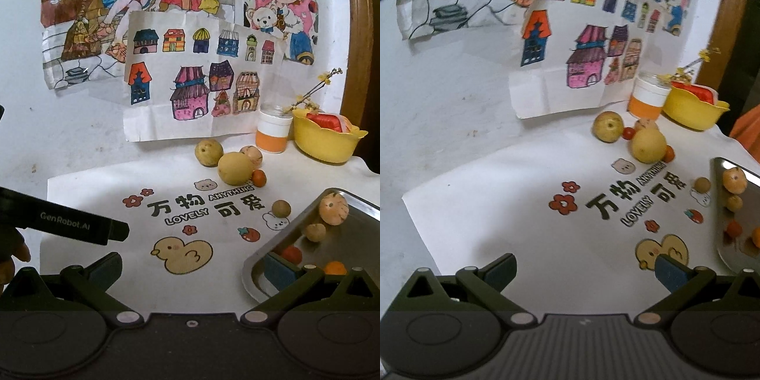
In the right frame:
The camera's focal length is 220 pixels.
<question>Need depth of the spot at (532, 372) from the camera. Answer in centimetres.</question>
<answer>4 centimetres</answer>
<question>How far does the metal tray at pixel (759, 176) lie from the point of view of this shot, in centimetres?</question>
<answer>35 centimetres</answer>
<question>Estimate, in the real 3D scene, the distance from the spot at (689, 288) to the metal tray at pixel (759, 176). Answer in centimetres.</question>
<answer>48 centimetres</answer>
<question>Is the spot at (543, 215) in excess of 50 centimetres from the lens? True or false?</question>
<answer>false</answer>
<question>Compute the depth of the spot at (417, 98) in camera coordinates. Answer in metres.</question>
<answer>0.18 metres</answer>
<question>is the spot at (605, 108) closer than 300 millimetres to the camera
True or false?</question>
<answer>false</answer>
